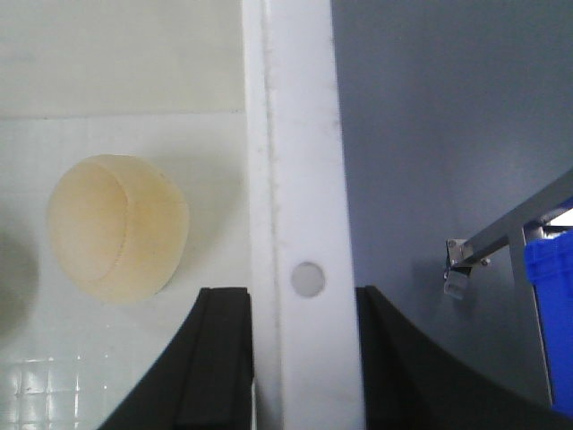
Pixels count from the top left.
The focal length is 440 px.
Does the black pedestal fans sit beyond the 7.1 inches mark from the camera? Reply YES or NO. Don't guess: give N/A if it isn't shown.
N/A
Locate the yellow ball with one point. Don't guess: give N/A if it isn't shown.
(117, 227)
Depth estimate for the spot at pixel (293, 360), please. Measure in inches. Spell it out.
Three inches
